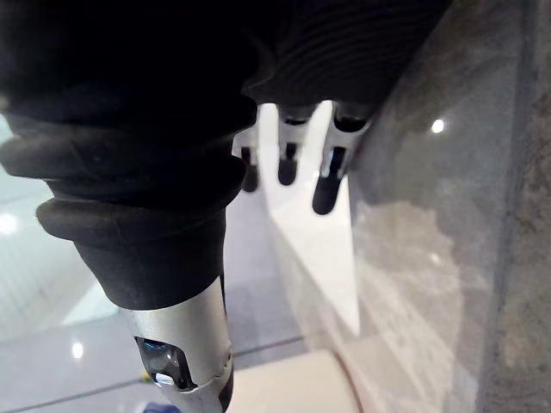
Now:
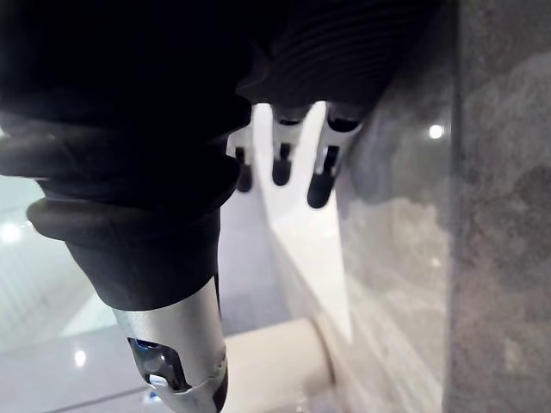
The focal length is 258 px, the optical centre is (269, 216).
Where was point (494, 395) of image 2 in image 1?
[536, 391]
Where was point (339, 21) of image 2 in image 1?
on the gripper
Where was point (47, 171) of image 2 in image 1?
on the gripper
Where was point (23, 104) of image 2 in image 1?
on the gripper
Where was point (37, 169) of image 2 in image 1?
on the gripper
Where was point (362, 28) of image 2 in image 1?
on the gripper
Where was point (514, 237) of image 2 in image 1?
out of view
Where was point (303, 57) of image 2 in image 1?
on the gripper
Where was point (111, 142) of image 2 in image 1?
on the gripper
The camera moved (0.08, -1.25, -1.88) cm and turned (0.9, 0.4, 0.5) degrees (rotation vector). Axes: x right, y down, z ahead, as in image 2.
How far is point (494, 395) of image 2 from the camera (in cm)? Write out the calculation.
In image 1: (536, 391)
Lens distortion: too large to triangulate
Depth by eye: about 11.1 cm
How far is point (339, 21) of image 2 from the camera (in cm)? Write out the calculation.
In image 1: it moves with the camera, so can't triangulate
Depth by eye: about 5.6 cm
